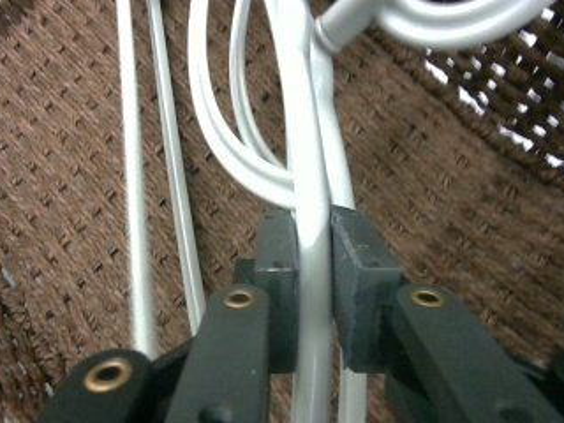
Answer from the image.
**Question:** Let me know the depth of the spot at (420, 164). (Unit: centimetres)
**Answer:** Approximately 19.4cm

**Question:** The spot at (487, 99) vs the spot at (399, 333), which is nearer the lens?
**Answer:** The spot at (399, 333)

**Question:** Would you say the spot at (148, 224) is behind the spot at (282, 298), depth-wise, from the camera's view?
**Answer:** Yes

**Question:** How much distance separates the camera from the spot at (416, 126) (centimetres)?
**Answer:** Approximately 19.9cm

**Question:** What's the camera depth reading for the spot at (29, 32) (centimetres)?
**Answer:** Approximately 24.7cm

